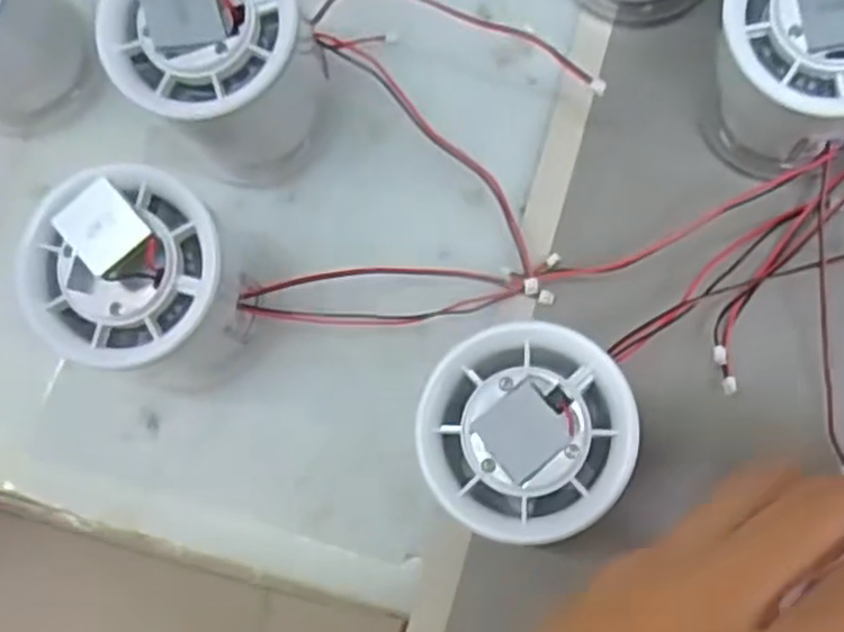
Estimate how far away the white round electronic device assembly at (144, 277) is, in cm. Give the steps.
Edge pixels: (17, 281), (238, 281)
Real size ≈ 6.7 cm
Apparent size = 238 − 17 = 221 px
Focal length ≈ 790 px
Depth = focal length × real size ÷ apparent size = 790 × 6.7 ÷ 221 = 24.0 cm
